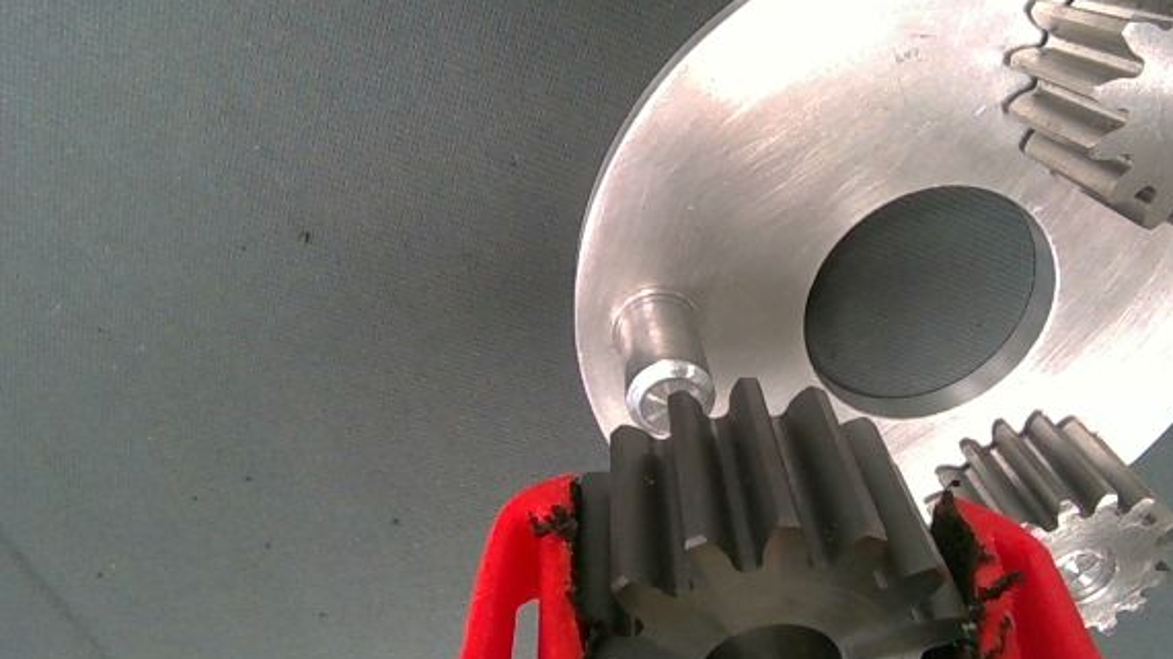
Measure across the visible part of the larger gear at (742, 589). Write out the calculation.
Physical span ~ 3.5 cm
Edge pixels: (590, 616), (938, 556)
Span in pixels = sqrt((938 - 590)**2 + (616 - 556)**2) = 353 px
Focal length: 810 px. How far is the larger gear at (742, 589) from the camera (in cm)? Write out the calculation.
Depth = focal length * physical span / span in pixels = 810 * 3.5 / 353 = 8.0 cm
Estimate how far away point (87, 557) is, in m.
0.175
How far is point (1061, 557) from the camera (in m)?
0.154
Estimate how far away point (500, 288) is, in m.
0.156
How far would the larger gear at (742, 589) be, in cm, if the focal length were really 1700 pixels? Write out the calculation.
Depth = focal length * physical span / span in pixels = 1700 * 3.5 / 353 = 16.9 cm
